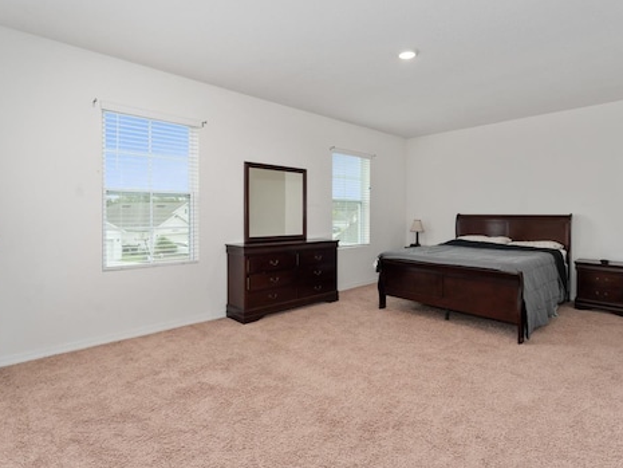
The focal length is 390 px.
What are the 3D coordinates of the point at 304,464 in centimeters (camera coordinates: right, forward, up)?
(-3, 189, -109)

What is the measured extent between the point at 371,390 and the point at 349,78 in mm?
3007

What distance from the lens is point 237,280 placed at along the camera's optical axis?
4385mm

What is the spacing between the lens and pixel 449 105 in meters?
4.89

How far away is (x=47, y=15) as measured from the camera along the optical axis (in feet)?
9.28

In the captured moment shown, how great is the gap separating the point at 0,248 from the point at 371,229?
4.78 meters

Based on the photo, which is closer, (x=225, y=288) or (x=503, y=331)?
(x=503, y=331)

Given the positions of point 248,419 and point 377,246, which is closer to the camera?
point 248,419

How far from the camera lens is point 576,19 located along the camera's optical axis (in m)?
2.67

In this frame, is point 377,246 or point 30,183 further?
point 377,246

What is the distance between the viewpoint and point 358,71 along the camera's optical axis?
12.5ft

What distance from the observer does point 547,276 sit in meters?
4.19

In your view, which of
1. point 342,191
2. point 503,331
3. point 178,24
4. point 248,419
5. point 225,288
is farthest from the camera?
point 342,191

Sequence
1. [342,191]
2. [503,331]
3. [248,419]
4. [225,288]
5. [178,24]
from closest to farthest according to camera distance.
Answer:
[248,419] < [178,24] < [503,331] < [225,288] < [342,191]

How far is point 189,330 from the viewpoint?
13.2 ft

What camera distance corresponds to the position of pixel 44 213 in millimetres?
3299

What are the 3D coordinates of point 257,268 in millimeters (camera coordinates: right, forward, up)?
(-592, 4384, -384)

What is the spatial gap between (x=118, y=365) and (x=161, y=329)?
2.93 ft

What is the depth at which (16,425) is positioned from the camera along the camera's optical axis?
228 cm

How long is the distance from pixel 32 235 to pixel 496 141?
19.4 feet

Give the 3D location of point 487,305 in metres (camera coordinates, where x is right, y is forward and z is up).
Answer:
(1.75, 3.82, -0.70)

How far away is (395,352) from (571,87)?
139 inches

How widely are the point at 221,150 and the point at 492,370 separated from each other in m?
3.46
